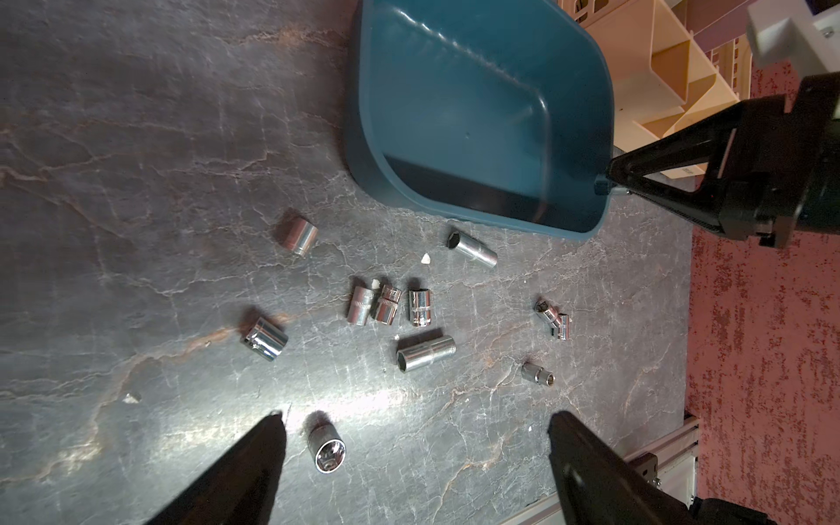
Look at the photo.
- How far is it from the fingertips to the fat chrome socket located at 264,340? Roughly is fine. Reply in plain English.
- It measures 11 centimetres.
